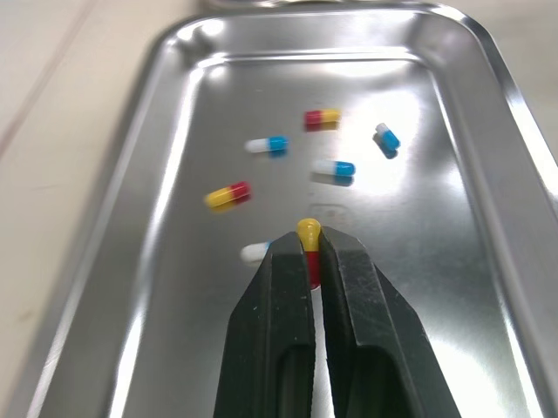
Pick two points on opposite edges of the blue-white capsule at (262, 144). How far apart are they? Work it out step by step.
True size: about 2.4 cm
Opposite edges: (245, 146), (287, 142)
Size in pixels = sqrt((287 - 245)^2 + (146 - 142)^2) = 42 px
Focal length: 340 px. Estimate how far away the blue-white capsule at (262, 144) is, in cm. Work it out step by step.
Depth = focal length * true size / size in pixels = 340 * 2.4 / 42 = 19.4 cm
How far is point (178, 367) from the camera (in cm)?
13.6
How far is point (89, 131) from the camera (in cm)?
21.0
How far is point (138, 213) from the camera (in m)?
0.17
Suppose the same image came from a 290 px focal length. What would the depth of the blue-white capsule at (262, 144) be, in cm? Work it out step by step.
Depth = focal length * true size / size in pixels = 290 * 2.4 / 42 = 16.6 cm
